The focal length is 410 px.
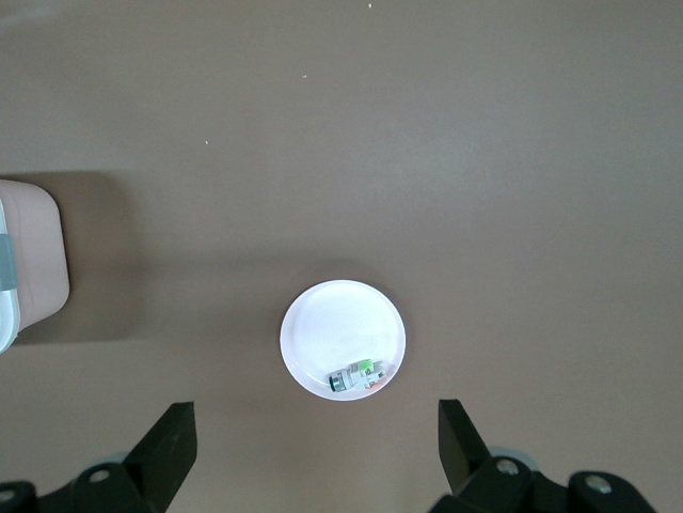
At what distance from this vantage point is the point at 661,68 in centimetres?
56.0

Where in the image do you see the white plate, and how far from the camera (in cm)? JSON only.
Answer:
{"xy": [342, 338], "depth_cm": 62.1}

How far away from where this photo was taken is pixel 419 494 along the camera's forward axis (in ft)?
2.17

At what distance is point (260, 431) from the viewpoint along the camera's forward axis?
2.139 ft

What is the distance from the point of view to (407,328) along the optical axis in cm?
62.2

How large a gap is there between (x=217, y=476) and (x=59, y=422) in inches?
10.56

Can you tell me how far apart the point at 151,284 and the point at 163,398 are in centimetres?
18.2

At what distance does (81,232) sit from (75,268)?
0.06 m

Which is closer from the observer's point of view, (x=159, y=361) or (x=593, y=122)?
(x=593, y=122)

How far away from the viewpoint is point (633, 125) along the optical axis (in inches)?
22.47

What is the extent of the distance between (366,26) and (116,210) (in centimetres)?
44.5

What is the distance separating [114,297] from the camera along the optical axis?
24.70 inches

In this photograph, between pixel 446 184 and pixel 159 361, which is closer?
pixel 446 184

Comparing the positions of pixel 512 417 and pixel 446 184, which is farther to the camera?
pixel 512 417

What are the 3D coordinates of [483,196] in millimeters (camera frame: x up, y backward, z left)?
(89, -591, -201)

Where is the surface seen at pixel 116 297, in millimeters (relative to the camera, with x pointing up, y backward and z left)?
(-60, -627, 347)

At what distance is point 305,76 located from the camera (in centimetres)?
57.4

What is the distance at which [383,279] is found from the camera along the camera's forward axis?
61.2cm
